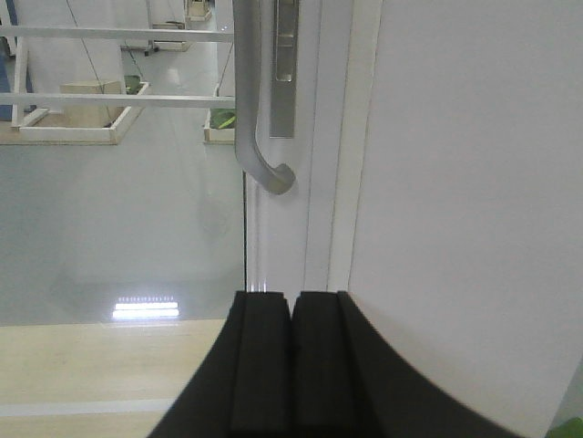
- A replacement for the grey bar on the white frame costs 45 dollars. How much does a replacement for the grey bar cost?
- 45 dollars
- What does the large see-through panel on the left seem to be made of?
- It seems to be made of glass.
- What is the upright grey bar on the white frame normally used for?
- It is normally gripped to pull a door open.
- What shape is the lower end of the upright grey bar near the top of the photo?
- Curved, like a hook
- At what distance from the camera does the pull handle at <247, 91> appear? A rough figure will do.
- around 43 cm
